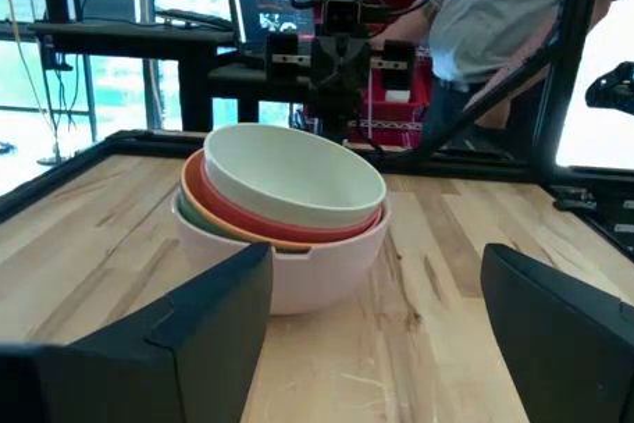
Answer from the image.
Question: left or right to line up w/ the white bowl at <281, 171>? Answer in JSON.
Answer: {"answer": "left"}

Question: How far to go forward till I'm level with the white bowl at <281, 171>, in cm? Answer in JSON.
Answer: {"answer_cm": 29}

